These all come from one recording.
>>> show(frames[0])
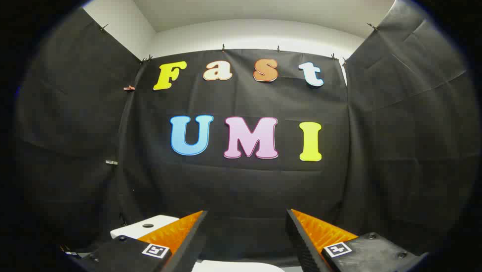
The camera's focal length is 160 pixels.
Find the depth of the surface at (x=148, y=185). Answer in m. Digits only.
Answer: 1.013
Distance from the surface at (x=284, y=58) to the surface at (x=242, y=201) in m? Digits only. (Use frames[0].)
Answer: 1.431
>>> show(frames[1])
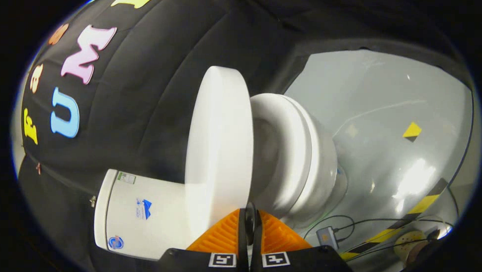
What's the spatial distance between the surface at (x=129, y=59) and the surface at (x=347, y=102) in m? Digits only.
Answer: 0.989
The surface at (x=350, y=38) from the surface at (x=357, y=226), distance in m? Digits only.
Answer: 0.865
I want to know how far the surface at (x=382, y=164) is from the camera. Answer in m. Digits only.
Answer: 0.334
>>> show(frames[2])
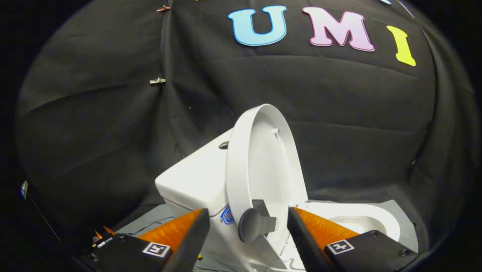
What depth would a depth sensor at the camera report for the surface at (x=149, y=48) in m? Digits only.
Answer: 0.803
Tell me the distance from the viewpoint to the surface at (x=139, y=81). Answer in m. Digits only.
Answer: 0.821
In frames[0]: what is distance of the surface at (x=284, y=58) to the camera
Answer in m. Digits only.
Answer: 1.330
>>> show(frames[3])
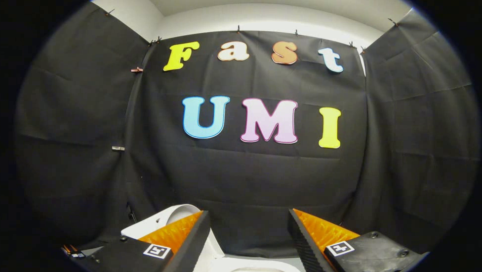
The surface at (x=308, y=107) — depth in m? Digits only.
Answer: 1.002
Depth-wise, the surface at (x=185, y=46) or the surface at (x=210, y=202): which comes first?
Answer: surface at (x=210, y=202)
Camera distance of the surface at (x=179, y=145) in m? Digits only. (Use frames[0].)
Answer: 1.090
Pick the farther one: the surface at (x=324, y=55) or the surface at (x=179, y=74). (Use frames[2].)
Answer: surface at (x=179, y=74)
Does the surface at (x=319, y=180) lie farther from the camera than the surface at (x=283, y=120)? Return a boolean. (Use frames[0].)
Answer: false
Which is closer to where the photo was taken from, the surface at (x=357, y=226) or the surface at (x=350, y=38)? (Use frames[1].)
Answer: surface at (x=357, y=226)
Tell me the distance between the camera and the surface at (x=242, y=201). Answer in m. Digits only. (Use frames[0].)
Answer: 0.941
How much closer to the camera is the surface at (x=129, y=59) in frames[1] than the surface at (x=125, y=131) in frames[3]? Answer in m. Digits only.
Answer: 0.535
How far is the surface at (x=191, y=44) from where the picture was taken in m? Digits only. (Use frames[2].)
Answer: 0.839
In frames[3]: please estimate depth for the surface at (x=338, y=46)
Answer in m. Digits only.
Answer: 1.091
